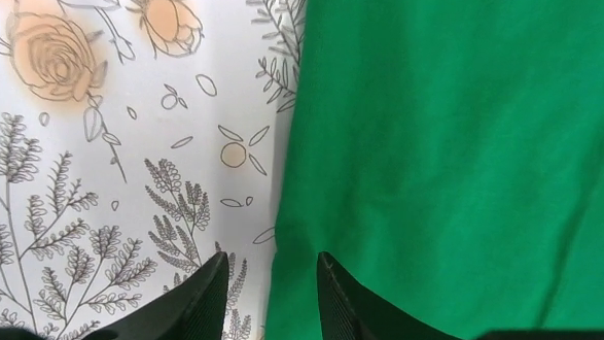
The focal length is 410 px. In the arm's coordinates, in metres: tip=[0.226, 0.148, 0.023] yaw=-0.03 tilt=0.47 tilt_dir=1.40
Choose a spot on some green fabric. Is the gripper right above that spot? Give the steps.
Green fabric: pixel (445, 161)
Going straight down, the gripper lands at: (269, 243)
Error right in the picture ≈ 0.063 m
Error up in the picture ≈ 0.034 m
Picture right, in the arm's axes = (cos(yaw), sin(yaw)) = (cos(-0.03), sin(-0.03)) = (1.000, -0.030)
Picture up, in the arm's axes = (-sin(yaw), cos(yaw)) = (0.030, 1.000)
Move = error right × picture right + error up × picture up = 0.063 × (1.000, -0.030) + 0.034 × (0.030, 1.000) = (0.064, 0.032) m
New position = tip + move = (0.226, 0.148) + (0.064, 0.032) = (0.290, 0.180) m
Length of the move = √(0.064² + 0.032²) = 0.072 m
Lined up (within 0.02 m)? 0.072 ≥ 0.02, so no
